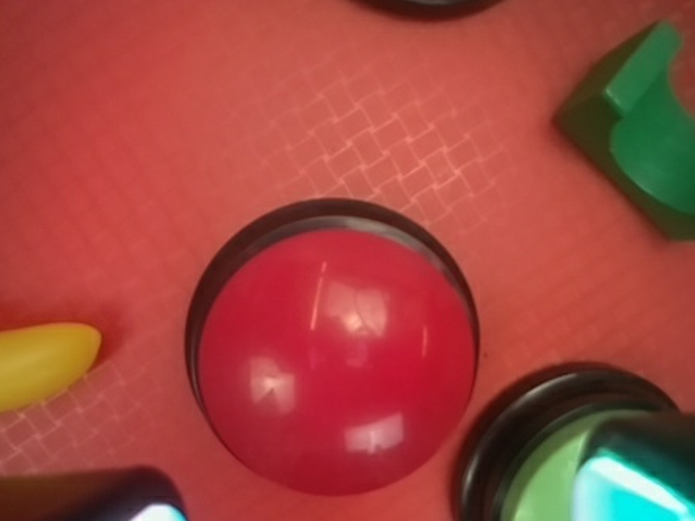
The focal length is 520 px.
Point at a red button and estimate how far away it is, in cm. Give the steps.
Location: (334, 363)
Opposite edges: (254, 471), (416, 251)
Apparent span = √((416 - 254)² + (471 - 251)²) = 273 px
True span ≈ 7.0 cm
Depth = focal length × true span / apparent span = 520 × 7.0 / 273 = 13.3 cm
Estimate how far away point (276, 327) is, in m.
0.124
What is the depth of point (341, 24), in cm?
14.9
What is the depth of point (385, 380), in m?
0.129
